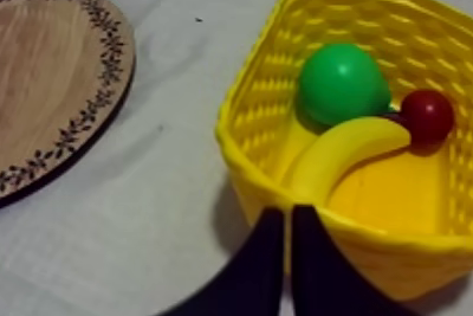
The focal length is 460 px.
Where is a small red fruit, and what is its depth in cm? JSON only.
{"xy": [428, 115], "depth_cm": 35.7}
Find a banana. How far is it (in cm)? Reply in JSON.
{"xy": [348, 155], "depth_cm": 32.5}
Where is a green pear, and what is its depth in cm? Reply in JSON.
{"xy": [341, 83], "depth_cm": 34.3}
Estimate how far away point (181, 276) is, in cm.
26.9
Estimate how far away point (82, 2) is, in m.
0.436
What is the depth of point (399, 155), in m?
0.368
